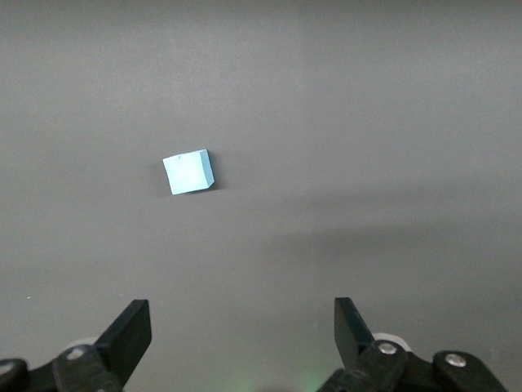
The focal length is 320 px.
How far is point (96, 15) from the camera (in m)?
0.503
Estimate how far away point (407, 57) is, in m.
0.509
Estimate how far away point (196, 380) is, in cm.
66.4
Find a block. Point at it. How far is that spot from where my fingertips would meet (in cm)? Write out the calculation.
Where the fingertips would meet: at (243, 319), depth ≈ 16.4 cm
Block: at (189, 171), depth ≈ 50.4 cm
Forward = object depth - fingertip depth = 50.4 - 16.4 = 34.0 cm
Right of the fingertips ≈ -10.7 cm
Down from the fingertips ≈ -10.7 cm
Distance = √(forward² + right² + down²) = √(34.0² + (-10.7)² + (-10.7)²) = 37.2 cm
